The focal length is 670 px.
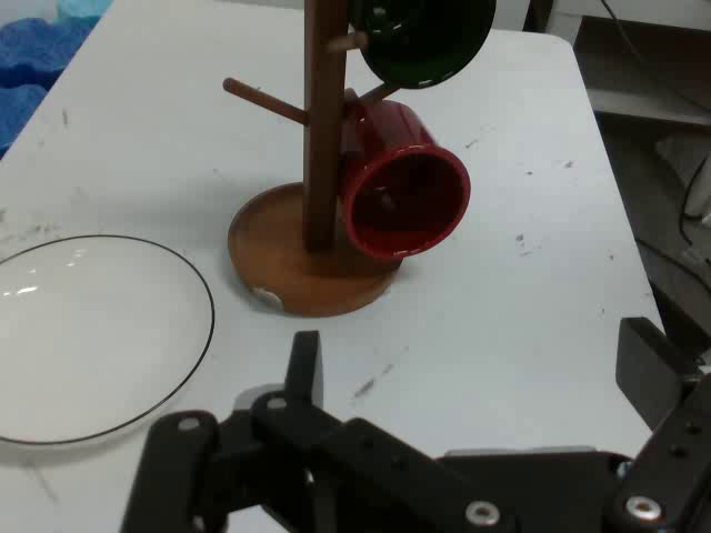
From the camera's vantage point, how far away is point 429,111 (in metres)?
0.741

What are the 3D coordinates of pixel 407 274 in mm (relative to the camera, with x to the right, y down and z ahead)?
(43, 8, 567)

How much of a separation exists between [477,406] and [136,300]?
266mm

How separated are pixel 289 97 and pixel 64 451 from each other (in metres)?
0.445

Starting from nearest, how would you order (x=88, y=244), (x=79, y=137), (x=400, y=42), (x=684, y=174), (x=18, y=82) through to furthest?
(x=400, y=42) < (x=88, y=244) < (x=79, y=137) < (x=18, y=82) < (x=684, y=174)

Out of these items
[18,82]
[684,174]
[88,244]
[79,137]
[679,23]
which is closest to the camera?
[88,244]

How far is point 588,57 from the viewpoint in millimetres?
1507

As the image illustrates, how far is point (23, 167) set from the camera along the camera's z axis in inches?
24.52

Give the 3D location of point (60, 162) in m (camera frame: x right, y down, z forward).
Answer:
(-0.275, -0.096, 0.631)

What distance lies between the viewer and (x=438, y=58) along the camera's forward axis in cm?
44.0

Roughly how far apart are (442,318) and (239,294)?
0.164 metres

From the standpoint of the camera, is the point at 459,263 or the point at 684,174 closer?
the point at 459,263

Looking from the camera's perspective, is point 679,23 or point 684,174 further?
point 684,174

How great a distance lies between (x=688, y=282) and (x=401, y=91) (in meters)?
0.885

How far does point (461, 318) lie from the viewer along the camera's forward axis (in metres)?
0.539

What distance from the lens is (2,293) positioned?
0.491 metres

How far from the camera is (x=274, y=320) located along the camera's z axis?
523 mm

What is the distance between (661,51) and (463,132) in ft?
3.563

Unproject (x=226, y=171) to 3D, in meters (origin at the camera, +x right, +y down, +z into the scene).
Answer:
(-0.124, -0.090, 0.640)

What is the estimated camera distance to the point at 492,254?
591 mm

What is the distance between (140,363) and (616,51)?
1.404 m

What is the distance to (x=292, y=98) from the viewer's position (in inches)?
29.06
